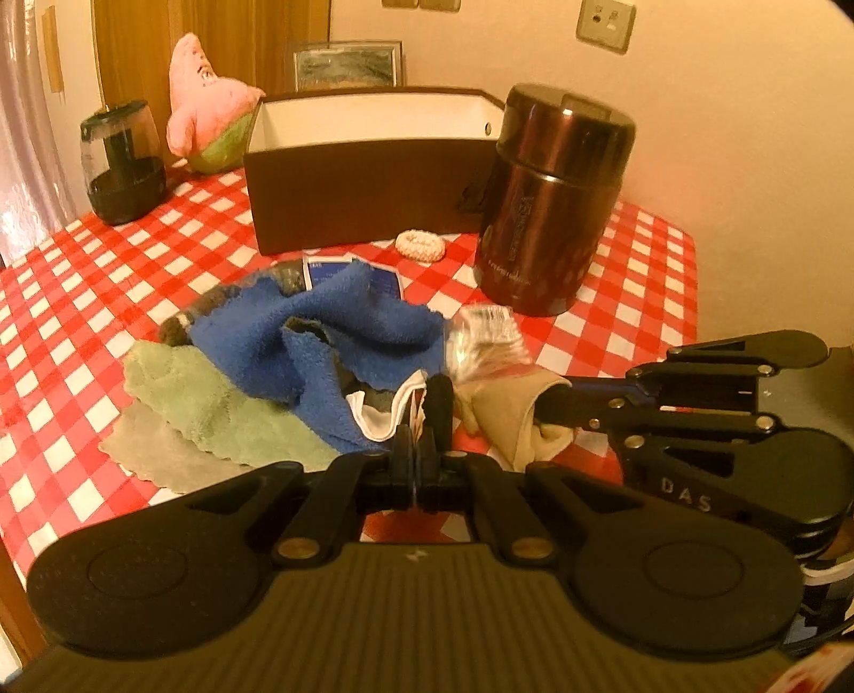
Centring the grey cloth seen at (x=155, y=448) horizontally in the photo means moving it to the right.
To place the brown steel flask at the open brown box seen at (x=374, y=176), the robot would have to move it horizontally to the left in the image.
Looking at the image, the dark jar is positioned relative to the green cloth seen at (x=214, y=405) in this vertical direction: up.
